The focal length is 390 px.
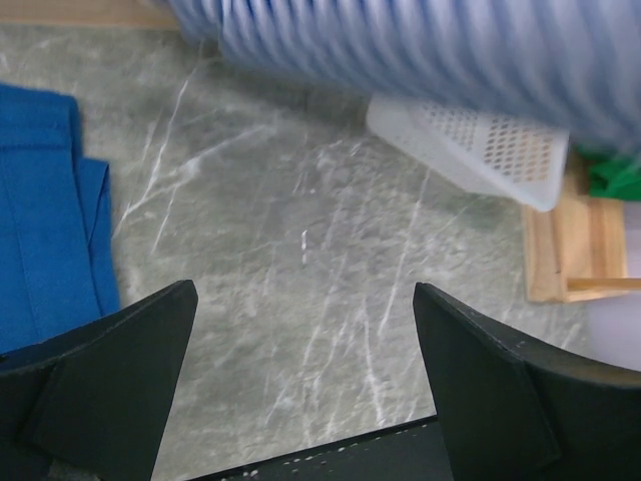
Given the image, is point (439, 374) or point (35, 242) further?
point (35, 242)

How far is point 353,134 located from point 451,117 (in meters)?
0.165

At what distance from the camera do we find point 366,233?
436 mm

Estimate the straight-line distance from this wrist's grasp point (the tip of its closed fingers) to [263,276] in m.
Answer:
0.223

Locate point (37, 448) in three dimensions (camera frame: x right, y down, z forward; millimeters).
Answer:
(-49, 36, 68)

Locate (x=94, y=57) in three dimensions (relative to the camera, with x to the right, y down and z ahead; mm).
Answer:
(-174, -144, 301)

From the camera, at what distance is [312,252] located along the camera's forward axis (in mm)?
397

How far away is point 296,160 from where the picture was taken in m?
0.393

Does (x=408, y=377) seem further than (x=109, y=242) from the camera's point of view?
Yes

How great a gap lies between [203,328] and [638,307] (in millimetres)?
740

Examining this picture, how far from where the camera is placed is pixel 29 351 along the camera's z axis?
0.271 ft

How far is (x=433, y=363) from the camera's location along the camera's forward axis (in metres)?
0.123

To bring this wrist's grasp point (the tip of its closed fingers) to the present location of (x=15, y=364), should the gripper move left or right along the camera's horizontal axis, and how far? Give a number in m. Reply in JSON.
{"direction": "left", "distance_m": 0.050}

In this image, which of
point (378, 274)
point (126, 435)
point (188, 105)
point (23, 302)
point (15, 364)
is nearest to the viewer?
point (15, 364)

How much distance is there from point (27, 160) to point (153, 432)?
22.1cm

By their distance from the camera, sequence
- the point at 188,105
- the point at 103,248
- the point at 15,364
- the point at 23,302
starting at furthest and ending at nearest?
the point at 188,105
the point at 103,248
the point at 23,302
the point at 15,364

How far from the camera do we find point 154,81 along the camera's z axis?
32.4 cm

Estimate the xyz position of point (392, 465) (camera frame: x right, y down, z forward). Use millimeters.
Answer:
(81, 248, 433)

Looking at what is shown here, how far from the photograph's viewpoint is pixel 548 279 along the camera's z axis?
1.874ft

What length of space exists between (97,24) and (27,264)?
19.0 centimetres

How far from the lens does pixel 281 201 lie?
0.382 metres

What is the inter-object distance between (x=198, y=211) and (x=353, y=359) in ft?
0.721

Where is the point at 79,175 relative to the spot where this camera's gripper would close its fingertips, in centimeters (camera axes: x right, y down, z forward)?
(-15.8, -6.4, 11.6)

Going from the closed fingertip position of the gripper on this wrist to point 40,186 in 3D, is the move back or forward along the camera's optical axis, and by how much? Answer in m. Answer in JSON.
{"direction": "forward", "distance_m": 0.102}

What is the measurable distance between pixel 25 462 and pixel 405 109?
331 millimetres

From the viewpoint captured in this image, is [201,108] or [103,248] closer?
[103,248]

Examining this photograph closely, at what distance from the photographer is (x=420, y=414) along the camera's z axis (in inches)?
18.29
